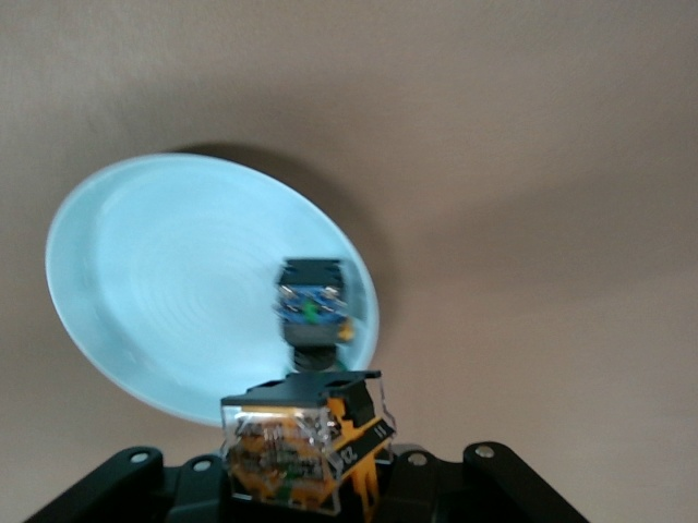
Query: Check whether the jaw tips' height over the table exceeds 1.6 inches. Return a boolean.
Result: true
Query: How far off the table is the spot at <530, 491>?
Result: 5.9 inches
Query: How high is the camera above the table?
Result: 8.2 inches
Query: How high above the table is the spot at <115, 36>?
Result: 0.0 inches
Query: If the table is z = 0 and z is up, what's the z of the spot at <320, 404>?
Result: 5.6 inches
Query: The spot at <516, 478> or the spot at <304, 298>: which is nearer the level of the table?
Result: the spot at <304, 298>
